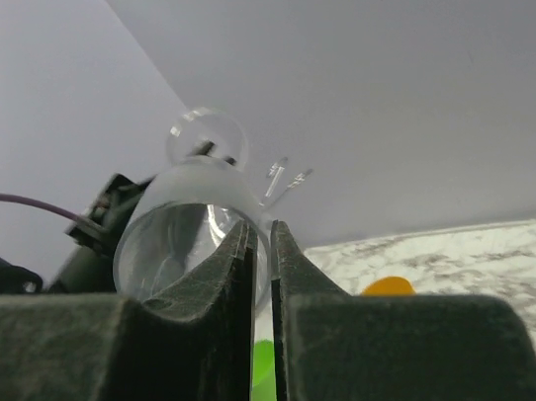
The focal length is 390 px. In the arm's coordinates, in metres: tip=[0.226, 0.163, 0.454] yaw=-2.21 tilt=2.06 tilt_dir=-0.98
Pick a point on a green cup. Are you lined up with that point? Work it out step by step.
Green cup: at (265, 392)
Where the gripper would land if lowered vertically: below the image
Gap right in the image ≈ -0.204 m
Gap up in the image ≈ 0.272 m
Image right, in the arm's axes = (cos(yaw), sin(yaw)) = (cos(-2.21), sin(-2.21)) = (-0.597, -0.803)
Image up, in the arm's axes = (-sin(yaw), cos(yaw)) = (0.803, -0.597)
Move = gap right × image right + gap up × image up = -0.204 × (-0.597, -0.803) + 0.272 × (0.803, -0.597) = (0.340, 0.001) m
Target = tip + move = (0.226, 0.163) + (0.340, 0.001) = (0.566, 0.164) m
Distance to move = √(0.340² + 0.001²) = 0.340 m
Lined up (within 0.02 m)? 0.340 ≥ 0.02, so no
